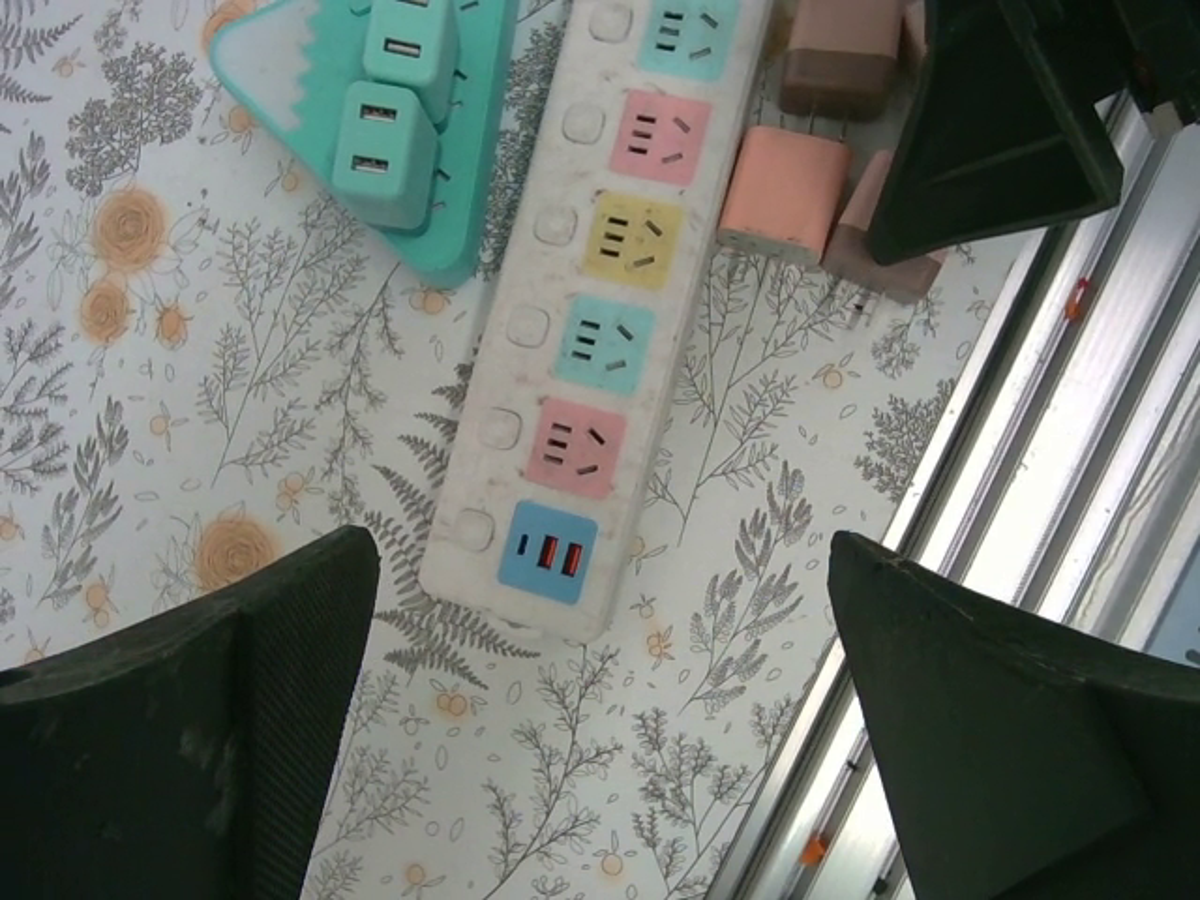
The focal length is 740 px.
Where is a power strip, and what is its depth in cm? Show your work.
Pixel: (619, 282)
Edges: (500, 280), (688, 331)
Size in the image = sqrt((688 - 500)**2 + (331 - 280)**2) = 195 px
Physical size ~ 7.8 cm
Depth = focal length * physical size / size in the image = 740 * 7.8 / 195 = 29.6 cm
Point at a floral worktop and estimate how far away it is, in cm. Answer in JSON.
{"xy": [188, 377], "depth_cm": 35.1}
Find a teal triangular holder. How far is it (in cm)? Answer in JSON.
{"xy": [263, 57], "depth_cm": 29.5}
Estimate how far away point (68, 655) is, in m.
0.08
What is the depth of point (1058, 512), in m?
0.29
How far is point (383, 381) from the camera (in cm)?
33.4
